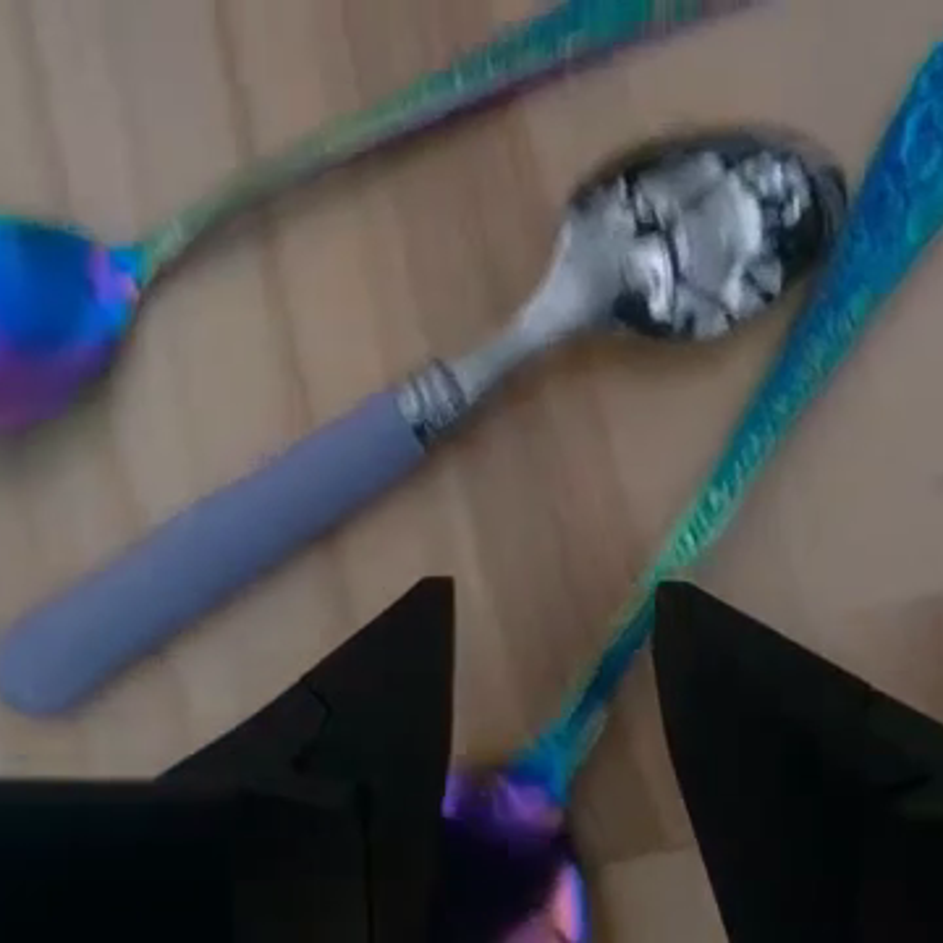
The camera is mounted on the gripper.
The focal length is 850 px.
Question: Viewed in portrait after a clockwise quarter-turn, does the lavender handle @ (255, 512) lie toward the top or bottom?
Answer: top

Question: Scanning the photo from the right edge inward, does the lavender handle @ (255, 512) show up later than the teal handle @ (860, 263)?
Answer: yes

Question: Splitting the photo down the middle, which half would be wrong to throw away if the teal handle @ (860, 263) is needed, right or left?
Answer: right

